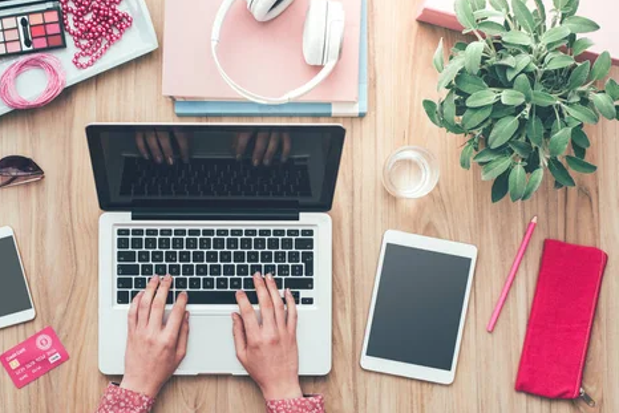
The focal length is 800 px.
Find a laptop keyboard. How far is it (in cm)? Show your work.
Position in the image: (215, 262)
Edges: (117, 262), (314, 262)
Size in pixels = 314 - 117 = 197 px
Actual size ≈ 27.4 cm
Depth = focal length · actual size / size in pixels = 800 · 27.4 / 197 = 111.3 cm
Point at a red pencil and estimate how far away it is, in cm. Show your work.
Position in the image: (512, 274)
Edges: (489, 332), (535, 217)
Size in pixels = √((535 - 489)² + (332 - 217)²) = 124 px
Actual size ≈ 17.5 cm
Depth = focal length · actual size / size in pixels = 800 · 17.5 / 124 = 112.9 cm
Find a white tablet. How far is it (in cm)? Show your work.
Position in the image: (419, 307)
Edges: (405, 376), (432, 238)
Size in pixels = √((432 - 405)² + (376 - 238)²) = 141 px
Actual size ≈ 19.7 cm
Depth = focal length · actual size / size in pixels = 800 · 19.7 / 141 = 111.8 cm
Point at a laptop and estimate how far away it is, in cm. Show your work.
Position in the image: (215, 230)
Edges: (101, 217), (330, 243)
Size in pixels = √((330 - 101)² + (243 - 217)²) = 230 px
Actual size ≈ 31.8 cm
Depth = focal length · actual size / size in pixels = 800 · 31.8 / 230 = 110.6 cm
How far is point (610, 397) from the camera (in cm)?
112.0
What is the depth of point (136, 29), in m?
1.13
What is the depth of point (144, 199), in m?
1.08
